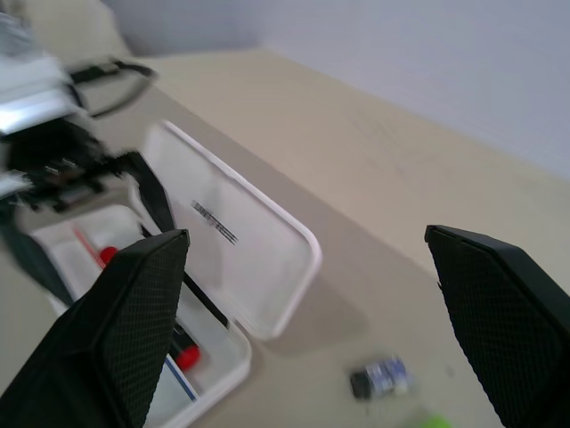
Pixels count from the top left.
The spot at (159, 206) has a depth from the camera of 24 cm.
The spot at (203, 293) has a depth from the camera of 28 cm.
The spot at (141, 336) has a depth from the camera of 7 cm.
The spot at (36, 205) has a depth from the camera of 21 cm.
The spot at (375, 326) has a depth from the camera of 28 cm.
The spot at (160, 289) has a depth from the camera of 8 cm.
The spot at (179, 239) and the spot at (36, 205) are 17 cm apart.
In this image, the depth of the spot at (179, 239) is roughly 9 cm.
